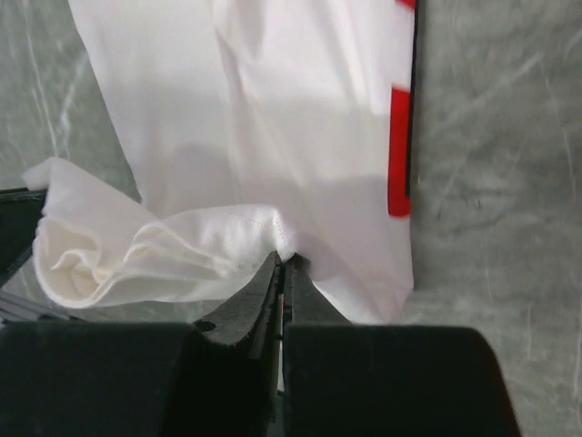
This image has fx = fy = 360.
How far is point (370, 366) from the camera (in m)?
0.031
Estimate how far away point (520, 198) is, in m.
0.176
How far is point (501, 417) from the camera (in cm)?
2.9
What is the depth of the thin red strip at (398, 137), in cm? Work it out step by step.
Actual span: about 6.6 cm
Endpoints: (398, 89), (398, 216)
Span in the image = 216 - 89 = 127 px
Depth = focal length * actual span / span in the image = 360 * 6.6 / 127 = 18.7 cm
